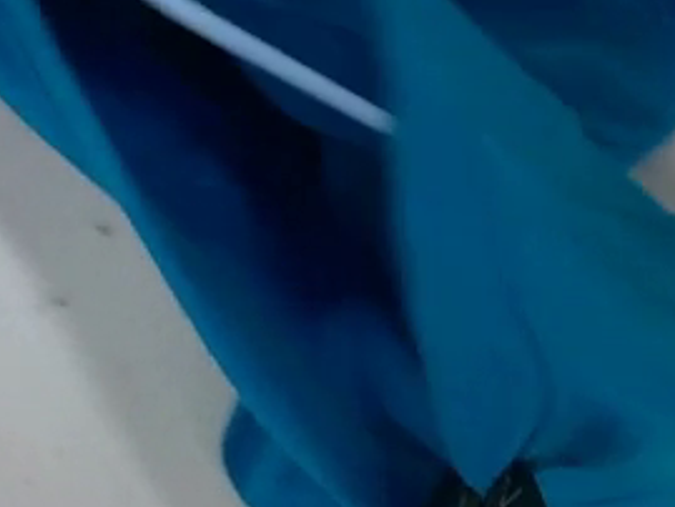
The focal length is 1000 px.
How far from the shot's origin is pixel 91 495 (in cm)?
30.8

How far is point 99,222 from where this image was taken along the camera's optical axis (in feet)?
1.08

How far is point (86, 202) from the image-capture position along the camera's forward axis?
33.2 cm

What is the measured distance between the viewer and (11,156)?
0.34 meters

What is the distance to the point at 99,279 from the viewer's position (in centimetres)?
32.5

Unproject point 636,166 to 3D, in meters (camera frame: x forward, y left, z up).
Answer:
(0.334, -0.102, 0.030)

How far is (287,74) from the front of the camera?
0.697 ft

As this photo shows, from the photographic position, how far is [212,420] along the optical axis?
0.31 meters

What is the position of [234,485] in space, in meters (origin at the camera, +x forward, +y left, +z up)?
(0.303, 0.030, -0.070)

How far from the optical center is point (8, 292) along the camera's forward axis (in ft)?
1.06

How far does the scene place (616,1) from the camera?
312mm
